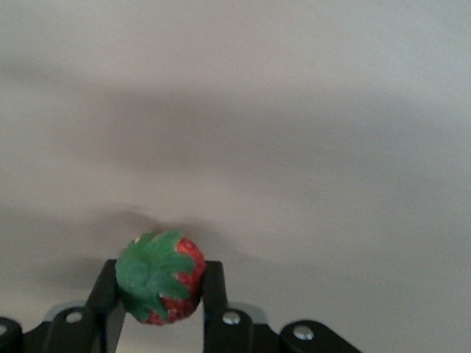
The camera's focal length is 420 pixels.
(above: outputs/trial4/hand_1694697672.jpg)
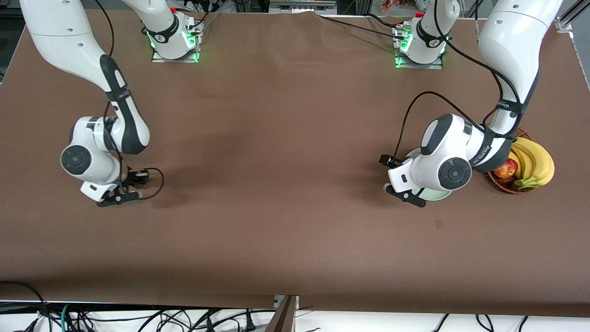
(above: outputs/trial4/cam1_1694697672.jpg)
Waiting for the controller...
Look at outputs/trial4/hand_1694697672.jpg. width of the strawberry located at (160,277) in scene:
2.9 centimeters
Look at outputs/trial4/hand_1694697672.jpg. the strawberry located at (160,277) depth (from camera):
12.9 centimeters
